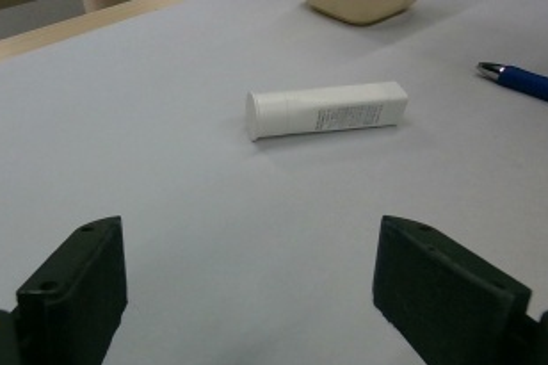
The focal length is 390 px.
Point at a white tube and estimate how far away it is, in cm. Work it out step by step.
Location: (362, 105)
Endpoints: (324, 87), (328, 130)
Size in the image = √((328 − 324)² + (130 − 87)²) = 43 px
True size ≈ 2.4 cm
Depth = focal length × true size ÷ size in the image = 390 × 2.4 ÷ 43 = 21.8 cm
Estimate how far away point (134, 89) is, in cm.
27.1
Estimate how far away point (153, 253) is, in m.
0.18
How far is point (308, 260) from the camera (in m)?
0.17
